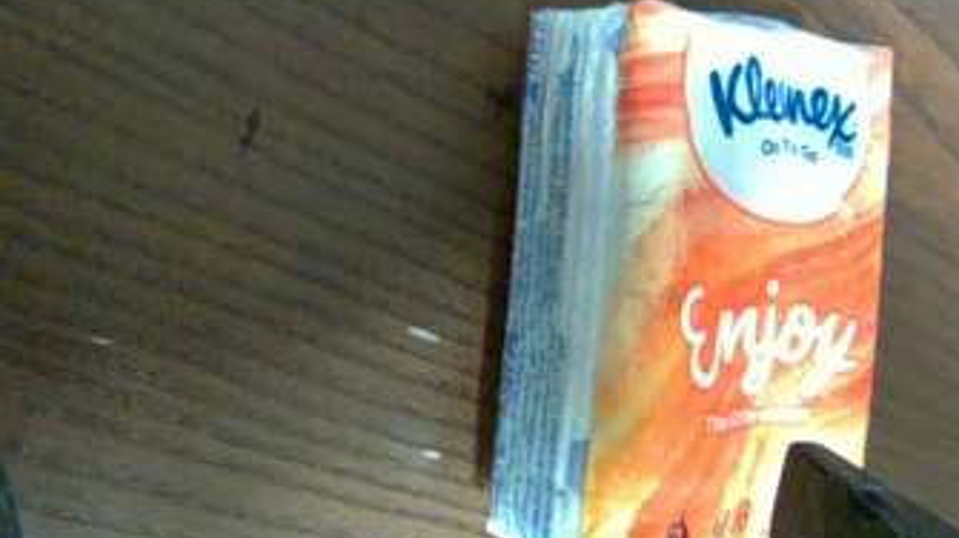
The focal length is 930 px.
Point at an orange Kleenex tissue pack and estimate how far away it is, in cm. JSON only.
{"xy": [691, 333], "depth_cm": 11.5}
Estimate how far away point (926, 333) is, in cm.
18.4
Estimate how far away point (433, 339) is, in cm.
13.3
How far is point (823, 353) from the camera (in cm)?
12.6
